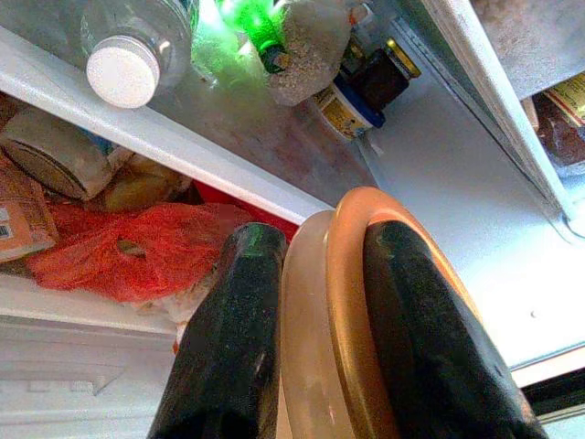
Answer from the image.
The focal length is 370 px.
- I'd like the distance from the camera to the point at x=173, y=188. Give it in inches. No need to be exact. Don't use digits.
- fifteen inches
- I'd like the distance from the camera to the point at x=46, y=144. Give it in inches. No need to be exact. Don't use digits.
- twelve inches
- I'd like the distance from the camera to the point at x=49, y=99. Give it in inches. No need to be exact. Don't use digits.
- seven inches
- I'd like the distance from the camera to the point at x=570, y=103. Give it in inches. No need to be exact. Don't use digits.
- twelve inches
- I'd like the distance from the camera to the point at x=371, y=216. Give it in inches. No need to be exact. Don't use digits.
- four inches
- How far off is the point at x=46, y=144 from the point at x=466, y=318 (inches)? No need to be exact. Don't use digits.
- thirteen inches
